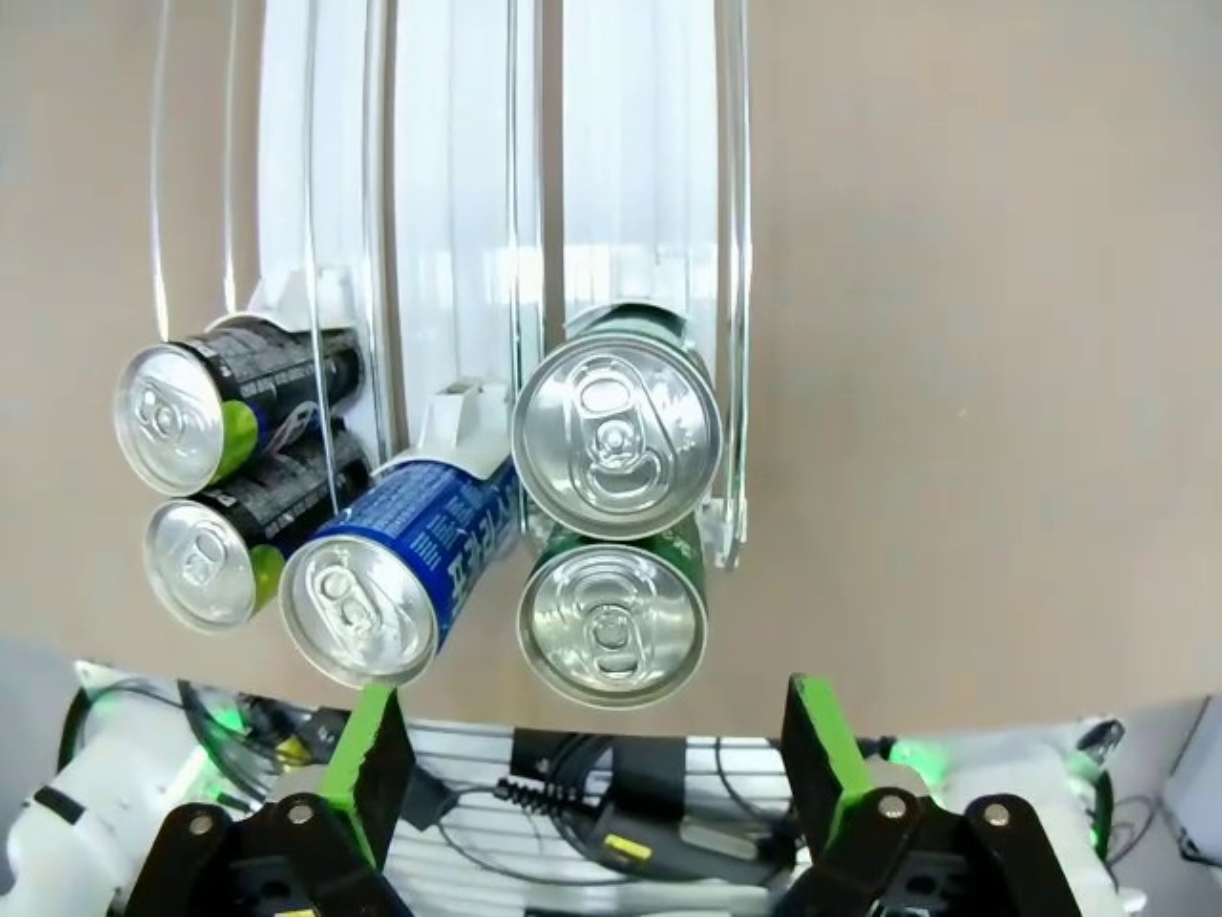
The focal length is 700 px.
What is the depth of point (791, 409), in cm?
30.2
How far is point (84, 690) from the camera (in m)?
0.593
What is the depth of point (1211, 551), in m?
0.300
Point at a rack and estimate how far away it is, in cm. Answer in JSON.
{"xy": [422, 220], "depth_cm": 28.4}
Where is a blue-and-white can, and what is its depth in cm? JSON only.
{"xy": [375, 591], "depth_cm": 18.7}
